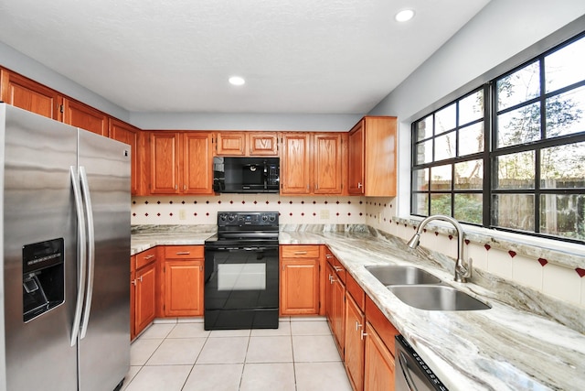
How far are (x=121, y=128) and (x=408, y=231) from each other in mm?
2992

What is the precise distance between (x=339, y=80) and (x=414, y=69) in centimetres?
60

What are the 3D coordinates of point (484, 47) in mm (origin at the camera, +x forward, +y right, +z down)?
(1428, 1047, -806)

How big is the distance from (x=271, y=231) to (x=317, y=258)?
71 cm

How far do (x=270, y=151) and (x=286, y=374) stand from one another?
2192mm

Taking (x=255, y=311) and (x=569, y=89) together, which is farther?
(x=255, y=311)

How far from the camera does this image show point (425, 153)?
235cm

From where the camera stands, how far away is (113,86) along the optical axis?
2479 mm

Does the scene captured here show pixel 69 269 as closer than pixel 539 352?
No

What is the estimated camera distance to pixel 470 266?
149cm

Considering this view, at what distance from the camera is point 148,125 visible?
3.27m

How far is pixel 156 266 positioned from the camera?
8.83 feet

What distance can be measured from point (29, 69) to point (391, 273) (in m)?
3.06

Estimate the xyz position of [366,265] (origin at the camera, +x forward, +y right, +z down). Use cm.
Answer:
(184, 52, 49)

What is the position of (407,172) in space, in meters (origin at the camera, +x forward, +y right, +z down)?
(2.52, 1.10, -0.22)

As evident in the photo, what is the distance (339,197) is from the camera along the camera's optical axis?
134 inches

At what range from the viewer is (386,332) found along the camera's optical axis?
1.19 metres

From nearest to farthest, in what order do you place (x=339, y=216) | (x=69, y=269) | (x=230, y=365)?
(x=69, y=269)
(x=230, y=365)
(x=339, y=216)

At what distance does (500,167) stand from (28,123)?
2.35 m

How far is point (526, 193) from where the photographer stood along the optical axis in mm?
1334

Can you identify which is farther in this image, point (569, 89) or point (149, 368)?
point (149, 368)

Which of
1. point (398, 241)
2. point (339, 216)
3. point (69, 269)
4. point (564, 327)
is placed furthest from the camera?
point (339, 216)

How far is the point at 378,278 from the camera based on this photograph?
1806mm
